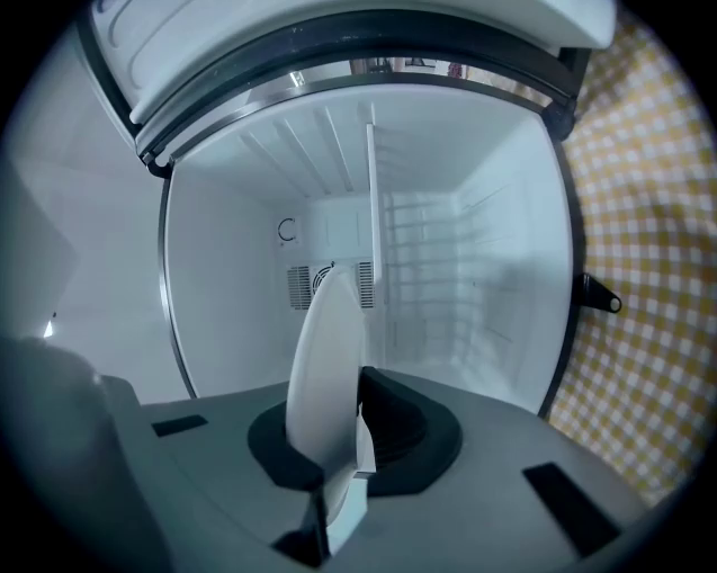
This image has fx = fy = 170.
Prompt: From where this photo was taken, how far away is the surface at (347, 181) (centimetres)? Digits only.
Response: 24.5

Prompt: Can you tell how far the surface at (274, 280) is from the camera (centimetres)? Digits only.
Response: 32.9

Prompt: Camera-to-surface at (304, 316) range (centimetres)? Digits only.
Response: 33.6

